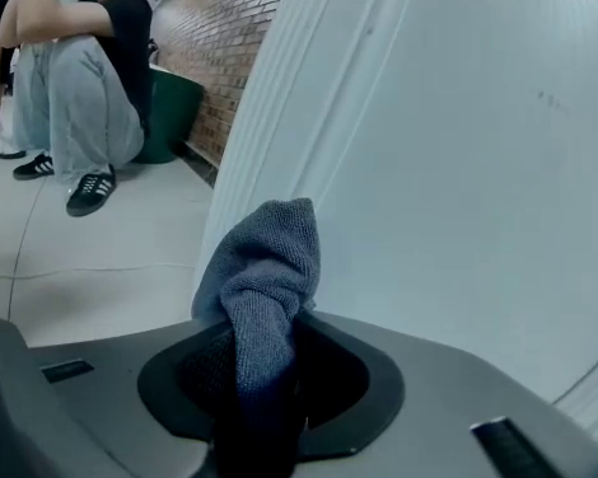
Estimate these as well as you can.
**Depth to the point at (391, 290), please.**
Maybe 10.9cm.

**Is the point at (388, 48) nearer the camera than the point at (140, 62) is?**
yes

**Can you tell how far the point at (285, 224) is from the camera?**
Looks like 10.3cm.

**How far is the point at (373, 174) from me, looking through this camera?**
About 10.2cm from the camera.

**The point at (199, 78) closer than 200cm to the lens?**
yes

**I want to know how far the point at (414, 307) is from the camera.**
Its depth is about 10.3cm.

